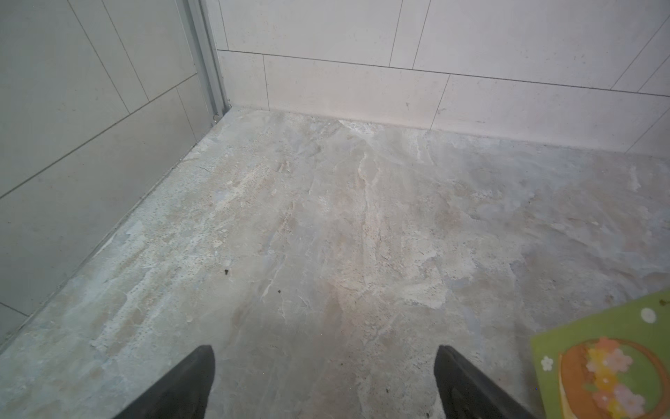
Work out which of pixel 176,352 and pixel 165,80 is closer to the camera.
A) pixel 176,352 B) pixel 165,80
A
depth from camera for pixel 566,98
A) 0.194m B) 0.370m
B
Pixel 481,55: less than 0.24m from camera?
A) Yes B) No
B
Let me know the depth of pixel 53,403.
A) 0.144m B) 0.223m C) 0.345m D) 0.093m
A
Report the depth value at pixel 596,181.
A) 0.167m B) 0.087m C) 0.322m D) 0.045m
C
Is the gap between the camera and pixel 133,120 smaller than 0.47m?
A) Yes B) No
A
